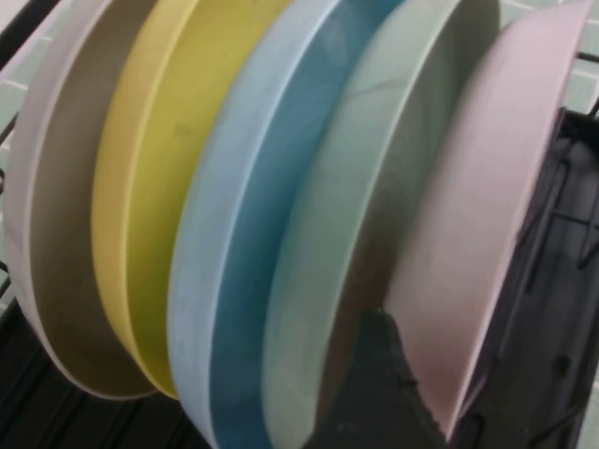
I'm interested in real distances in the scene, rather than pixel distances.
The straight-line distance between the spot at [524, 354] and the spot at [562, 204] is 0.09 meters.
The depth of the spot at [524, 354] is 0.28 meters.
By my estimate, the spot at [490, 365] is 0.28 meters from the camera.
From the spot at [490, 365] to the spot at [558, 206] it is 0.10 meters.
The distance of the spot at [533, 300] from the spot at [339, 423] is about 0.25 meters.
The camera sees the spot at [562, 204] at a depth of 0.32 meters.
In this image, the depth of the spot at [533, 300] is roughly 0.29 meters.
